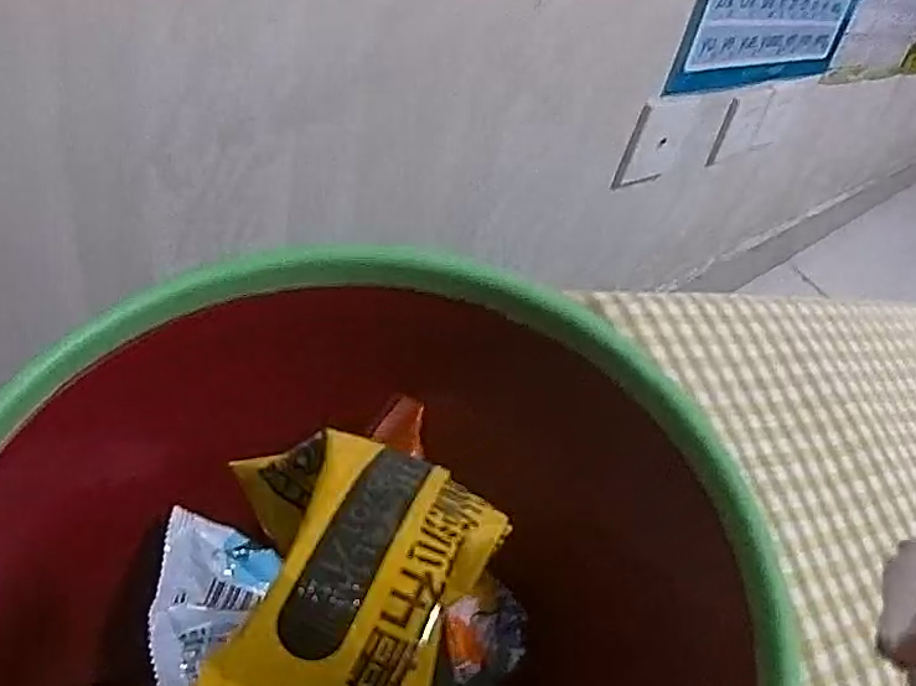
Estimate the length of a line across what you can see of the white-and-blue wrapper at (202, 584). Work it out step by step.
Actual size: about 6.6 cm
Edge pixels: (154, 678), (231, 528)
Apparent size = sqrt((231 - 154)^2 + (678 - 528)^2) = 169 px
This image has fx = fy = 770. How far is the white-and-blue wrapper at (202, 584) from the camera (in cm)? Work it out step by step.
Depth = focal length * actual size / apparent size = 770 * 6.6 / 169 = 30.1 cm
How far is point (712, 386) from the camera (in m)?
0.278
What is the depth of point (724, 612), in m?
0.204
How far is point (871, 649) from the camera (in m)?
0.215
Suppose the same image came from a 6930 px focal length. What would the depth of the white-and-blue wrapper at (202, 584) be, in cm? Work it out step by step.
Depth = focal length * actual size / apparent size = 6930 * 6.6 / 169 = 270.6 cm
